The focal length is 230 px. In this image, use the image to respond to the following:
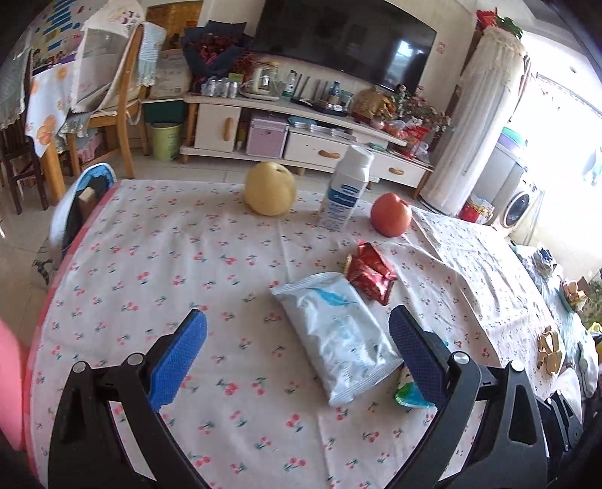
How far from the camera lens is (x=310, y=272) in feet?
0.94

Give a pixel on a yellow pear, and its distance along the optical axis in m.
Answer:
[270, 193], 0.318 m

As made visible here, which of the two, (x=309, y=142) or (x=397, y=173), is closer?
(x=309, y=142)

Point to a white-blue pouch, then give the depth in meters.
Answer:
(335, 331), 0.210 meters

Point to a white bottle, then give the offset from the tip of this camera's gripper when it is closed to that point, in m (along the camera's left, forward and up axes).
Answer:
[344, 188], offset (-0.069, 0.191, 0.117)

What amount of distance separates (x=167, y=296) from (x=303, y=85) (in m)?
1.60

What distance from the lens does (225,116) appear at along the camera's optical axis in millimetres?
1107

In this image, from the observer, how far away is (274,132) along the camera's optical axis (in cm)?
119.7

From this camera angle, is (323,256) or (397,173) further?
(397,173)

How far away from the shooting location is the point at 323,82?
130.0 centimetres

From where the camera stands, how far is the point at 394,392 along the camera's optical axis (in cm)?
18.8

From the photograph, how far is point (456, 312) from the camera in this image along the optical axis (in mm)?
292

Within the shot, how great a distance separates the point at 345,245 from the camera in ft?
1.12

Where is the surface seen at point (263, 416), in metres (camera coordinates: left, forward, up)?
(0.028, 0.152, -0.141)

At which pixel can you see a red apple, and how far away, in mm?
(391, 214), 374 mm

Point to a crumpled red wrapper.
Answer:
(371,272)

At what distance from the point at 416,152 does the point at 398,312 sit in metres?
1.73

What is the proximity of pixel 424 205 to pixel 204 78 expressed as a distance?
182.9 centimetres

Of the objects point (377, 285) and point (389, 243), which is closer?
point (377, 285)

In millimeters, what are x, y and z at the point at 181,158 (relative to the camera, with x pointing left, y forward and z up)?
(758, 1294, 572)

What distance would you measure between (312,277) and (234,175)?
119.4 cm

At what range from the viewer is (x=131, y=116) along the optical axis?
0.92 m

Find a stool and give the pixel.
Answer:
[81, 203]
